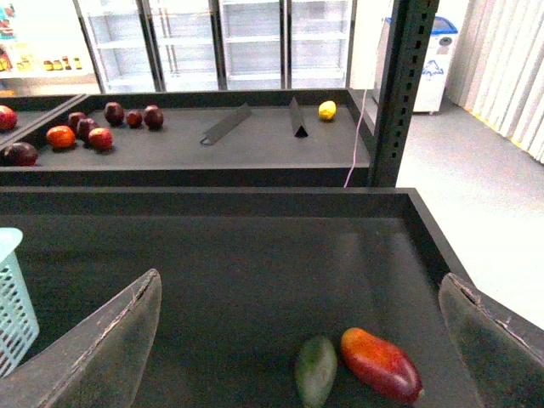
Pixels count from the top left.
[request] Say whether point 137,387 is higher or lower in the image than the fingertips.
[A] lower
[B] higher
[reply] [A]
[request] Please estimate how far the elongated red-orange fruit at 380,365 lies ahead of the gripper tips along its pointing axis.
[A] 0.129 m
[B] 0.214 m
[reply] [B]
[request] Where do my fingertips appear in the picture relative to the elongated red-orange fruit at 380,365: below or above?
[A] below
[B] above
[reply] [B]
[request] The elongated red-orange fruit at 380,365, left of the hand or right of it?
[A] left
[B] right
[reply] [B]
